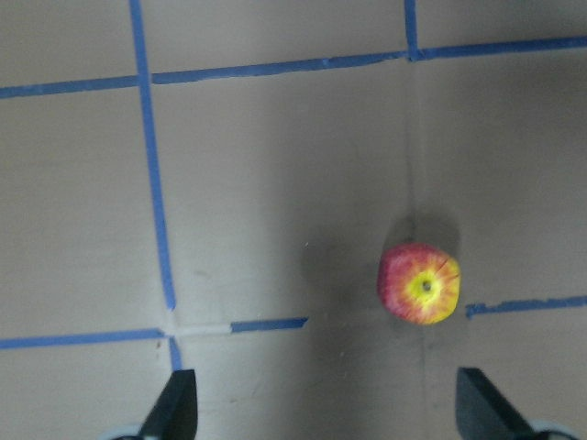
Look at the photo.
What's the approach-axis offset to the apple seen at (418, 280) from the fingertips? 18 cm
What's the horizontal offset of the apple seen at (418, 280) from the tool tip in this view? right: 8 cm
